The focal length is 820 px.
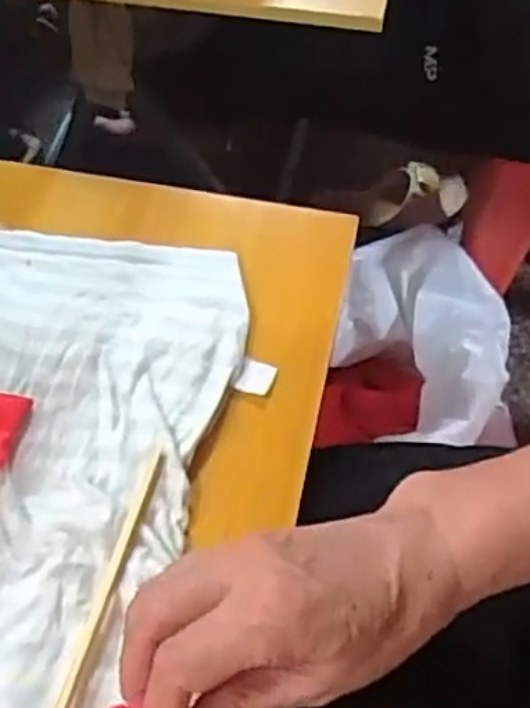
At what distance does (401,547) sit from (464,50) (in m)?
0.557

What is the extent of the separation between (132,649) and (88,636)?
85 millimetres

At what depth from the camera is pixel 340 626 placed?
0.311 metres

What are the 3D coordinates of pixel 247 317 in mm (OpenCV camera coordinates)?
(-10, -23, 482)

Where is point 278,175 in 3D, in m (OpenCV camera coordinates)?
(0.020, -0.265, 1.183)

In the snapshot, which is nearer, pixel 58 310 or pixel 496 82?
pixel 58 310

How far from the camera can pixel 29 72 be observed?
1101mm

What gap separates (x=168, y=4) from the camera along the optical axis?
0.584 m

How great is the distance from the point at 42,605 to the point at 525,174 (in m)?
0.582

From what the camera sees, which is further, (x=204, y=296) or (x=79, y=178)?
(x=79, y=178)

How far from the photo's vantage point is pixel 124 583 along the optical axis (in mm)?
407

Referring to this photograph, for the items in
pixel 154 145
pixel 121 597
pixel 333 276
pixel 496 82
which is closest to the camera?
pixel 121 597

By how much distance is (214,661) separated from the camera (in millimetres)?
306

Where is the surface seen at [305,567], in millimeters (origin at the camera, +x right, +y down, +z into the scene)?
(15, 78, 322)

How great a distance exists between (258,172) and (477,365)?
19.56 inches

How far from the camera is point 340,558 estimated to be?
0.329 meters

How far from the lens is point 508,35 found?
724 millimetres

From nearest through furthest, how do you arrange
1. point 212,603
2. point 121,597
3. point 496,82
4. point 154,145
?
point 212,603
point 121,597
point 496,82
point 154,145

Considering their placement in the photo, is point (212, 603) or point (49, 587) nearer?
point (212, 603)

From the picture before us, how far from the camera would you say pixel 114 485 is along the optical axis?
43.0 centimetres

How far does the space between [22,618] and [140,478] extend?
0.082 meters

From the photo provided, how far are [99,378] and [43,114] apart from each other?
0.827m

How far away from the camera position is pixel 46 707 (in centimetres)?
38.5
